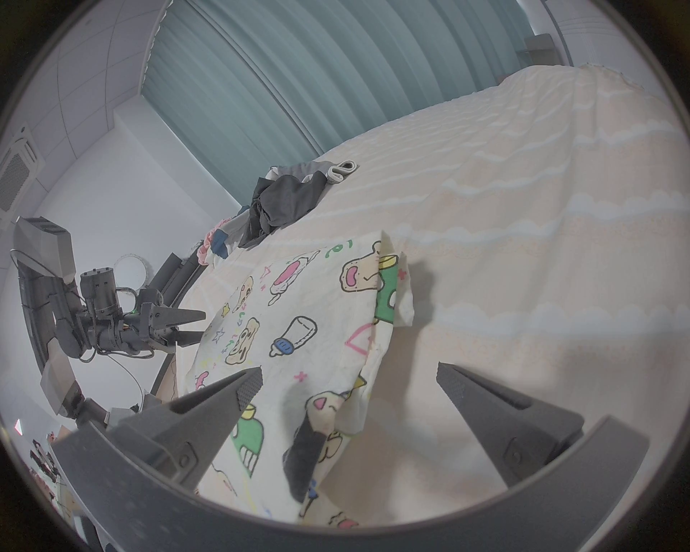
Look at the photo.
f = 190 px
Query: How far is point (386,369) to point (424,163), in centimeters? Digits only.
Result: 32.2
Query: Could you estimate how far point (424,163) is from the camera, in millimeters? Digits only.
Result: 276
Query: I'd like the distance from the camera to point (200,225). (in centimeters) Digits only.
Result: 202.2
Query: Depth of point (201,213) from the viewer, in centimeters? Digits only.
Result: 200.1
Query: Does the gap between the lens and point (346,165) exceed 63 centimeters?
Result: no
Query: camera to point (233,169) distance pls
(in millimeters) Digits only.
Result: 1833
